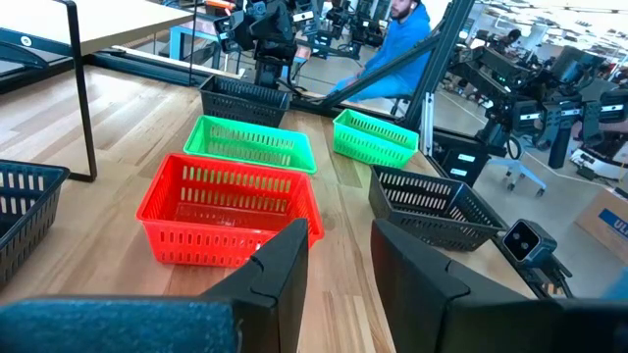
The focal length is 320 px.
**Quick one: depth of the red basket at [219, 205]? Roughly is fine. Tell me briefly.**
Looks like 369 mm.

**Grasp planning: width of the green basket at [371, 140]? Roughly is fine. Tell me briefly.**
Around 143 mm, I'd say.

**Grasp planning: width of the red basket at [219, 205]? Roughly is fine. Tell me briefly.**
Probably around 155 mm.

**Estimate how far from the lens the black basket at [435, 207] is. Roughly is fine. Tell me briefly.**
Around 490 mm.

**Can you measure the red basket at [219, 205] to the green basket at [371, 140]? Roughly is fine. Tell me briefly.**
roughly 297 mm

